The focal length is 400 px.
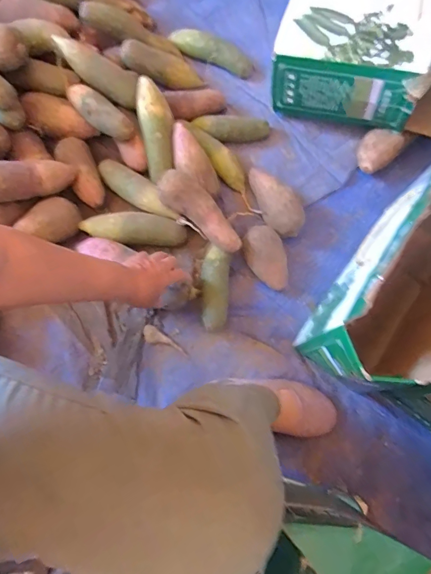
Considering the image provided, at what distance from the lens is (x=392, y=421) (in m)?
0.682

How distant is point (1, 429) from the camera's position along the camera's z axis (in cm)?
28.5

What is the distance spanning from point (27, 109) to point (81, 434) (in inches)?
27.86

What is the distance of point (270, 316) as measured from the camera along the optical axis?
0.728 meters

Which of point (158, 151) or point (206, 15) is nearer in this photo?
point (158, 151)

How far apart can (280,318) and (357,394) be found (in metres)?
0.189

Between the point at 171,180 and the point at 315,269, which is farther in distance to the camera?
the point at 315,269

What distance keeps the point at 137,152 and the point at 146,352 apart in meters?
0.393

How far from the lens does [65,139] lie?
0.767m

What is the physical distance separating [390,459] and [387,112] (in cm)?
61.6

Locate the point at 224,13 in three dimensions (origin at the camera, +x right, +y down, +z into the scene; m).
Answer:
(0.020, -0.638, 0.920)

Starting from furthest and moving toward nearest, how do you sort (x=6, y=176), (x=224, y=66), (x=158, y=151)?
(x=224, y=66) → (x=158, y=151) → (x=6, y=176)

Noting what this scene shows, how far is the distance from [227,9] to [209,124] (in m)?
0.354

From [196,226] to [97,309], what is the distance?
9.28 inches

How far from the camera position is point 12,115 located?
71.2cm

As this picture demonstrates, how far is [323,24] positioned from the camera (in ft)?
2.302

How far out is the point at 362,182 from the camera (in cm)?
79.5

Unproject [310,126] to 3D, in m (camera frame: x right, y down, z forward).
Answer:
(0.198, -0.335, 0.823)

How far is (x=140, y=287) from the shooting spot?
0.526 meters

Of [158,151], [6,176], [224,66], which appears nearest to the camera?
[6,176]

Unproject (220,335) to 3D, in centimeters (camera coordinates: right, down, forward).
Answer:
(0.9, 8.8, 72.0)

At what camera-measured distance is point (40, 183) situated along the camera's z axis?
2.277 ft

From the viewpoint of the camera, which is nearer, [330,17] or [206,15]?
[330,17]
